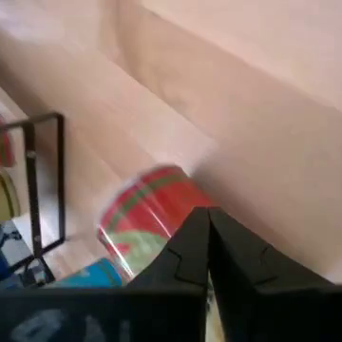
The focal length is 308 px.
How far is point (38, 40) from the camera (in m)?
0.332
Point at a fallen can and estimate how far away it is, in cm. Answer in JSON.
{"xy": [149, 214], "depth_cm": 15.1}
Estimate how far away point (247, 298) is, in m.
0.065
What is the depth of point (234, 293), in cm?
7.5
